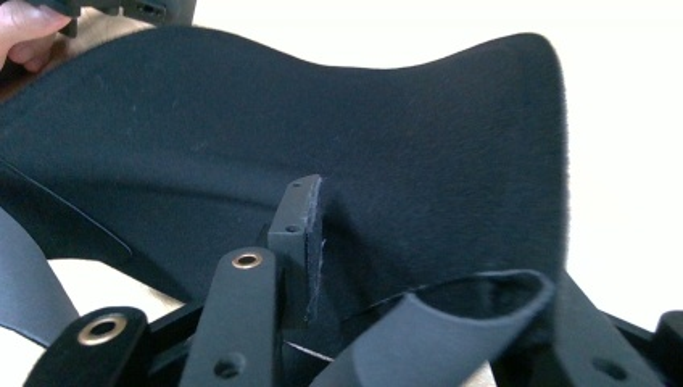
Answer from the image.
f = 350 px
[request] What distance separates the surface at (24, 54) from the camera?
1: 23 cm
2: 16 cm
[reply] 1
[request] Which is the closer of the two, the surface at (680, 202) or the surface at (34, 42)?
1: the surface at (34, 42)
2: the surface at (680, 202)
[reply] 2
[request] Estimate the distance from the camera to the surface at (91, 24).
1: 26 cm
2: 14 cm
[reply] 1
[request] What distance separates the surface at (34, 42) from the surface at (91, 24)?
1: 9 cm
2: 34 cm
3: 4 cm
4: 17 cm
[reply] 3
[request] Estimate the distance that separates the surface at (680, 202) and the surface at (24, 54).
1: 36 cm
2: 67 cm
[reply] 1
